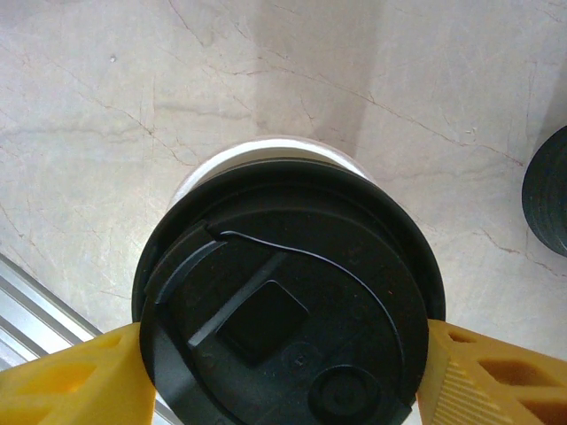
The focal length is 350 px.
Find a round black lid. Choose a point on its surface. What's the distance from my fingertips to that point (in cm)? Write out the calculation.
Where the fingertips would meet: at (285, 344), depth: about 9.3 cm
Round black lid: at (283, 301), depth: about 8.1 cm
Ahead = object depth - fingertip depth = 8.1 - 9.3 = -1.2 cm
Right of the fingertips: about 0.0 cm
Down from the fingertips: about -1.5 cm
Straight-line distance = sqrt(ahead^2 + right^2 + down^2) = sqrt((-1.2)^2 + 0.0^2 + (-1.5)^2) = 1.9 cm
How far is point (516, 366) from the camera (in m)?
0.070
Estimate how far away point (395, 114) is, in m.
0.214
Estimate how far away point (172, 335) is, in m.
0.082
